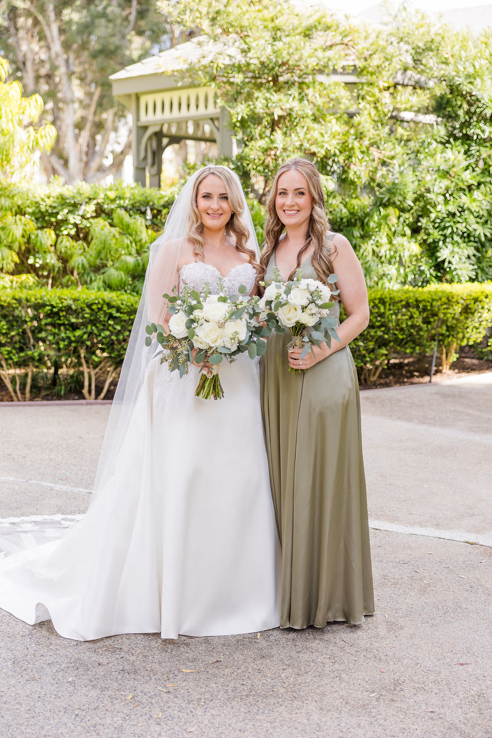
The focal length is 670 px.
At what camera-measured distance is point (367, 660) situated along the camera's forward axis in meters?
2.89

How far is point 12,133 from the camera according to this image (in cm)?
838

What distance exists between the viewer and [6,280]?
27.2 feet

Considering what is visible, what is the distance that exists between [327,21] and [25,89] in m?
21.1

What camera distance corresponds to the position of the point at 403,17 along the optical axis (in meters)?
10.0

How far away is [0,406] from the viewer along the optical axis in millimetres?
7371

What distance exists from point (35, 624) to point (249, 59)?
792 cm

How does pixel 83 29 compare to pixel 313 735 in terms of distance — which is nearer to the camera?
pixel 313 735

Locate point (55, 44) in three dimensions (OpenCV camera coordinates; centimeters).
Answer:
(-711, -1214, 2519)

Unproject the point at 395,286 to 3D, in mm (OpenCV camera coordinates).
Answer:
(2122, -1168, 9547)

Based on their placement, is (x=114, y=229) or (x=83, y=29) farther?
(x=83, y=29)

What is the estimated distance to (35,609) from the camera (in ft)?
10.6

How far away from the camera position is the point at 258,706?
257 cm

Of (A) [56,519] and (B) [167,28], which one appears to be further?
(B) [167,28]

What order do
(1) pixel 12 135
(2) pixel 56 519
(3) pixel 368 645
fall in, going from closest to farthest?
1. (3) pixel 368 645
2. (2) pixel 56 519
3. (1) pixel 12 135

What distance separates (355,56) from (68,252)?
482cm

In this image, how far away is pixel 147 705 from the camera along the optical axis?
2.57 metres

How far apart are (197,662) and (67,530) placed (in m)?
1.41

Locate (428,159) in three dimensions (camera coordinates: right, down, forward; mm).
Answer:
(2673, -3066, 9844)

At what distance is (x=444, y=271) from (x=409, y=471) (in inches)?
219

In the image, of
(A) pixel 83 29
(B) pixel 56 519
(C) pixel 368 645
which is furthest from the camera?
(A) pixel 83 29

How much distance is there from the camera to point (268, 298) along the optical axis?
2932mm

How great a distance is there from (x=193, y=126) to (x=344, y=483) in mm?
14406
